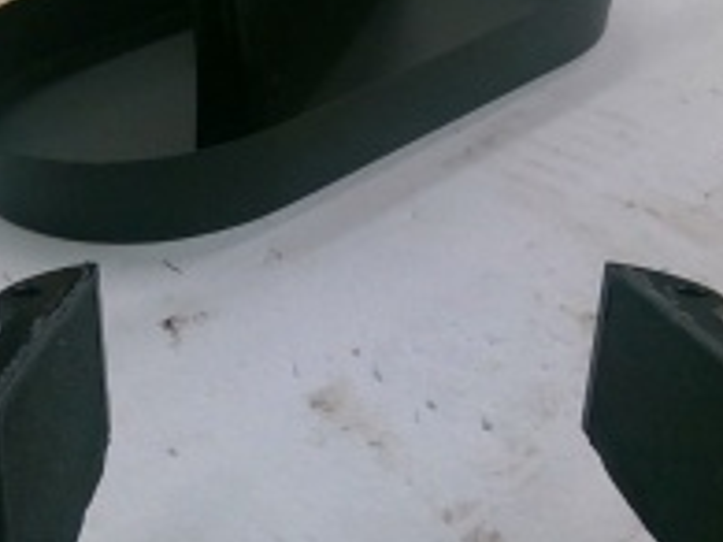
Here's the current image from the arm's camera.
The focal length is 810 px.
[request] i need the depth for the spot at pixel 465,358
[reply] Roughly 21.2 centimetres.
[request] Which is nearest the camera out of the spot at pixel 309,35 and the spot at pixel 328,332?
[reply] The spot at pixel 328,332.
[request] From the camera's point of view, which is nearer: the spot at pixel 42,410 or the spot at pixel 146,458?
[reply] The spot at pixel 42,410.
[request] Range to the spot at pixel 491,328?
[reply] Roughly 22.1 centimetres.
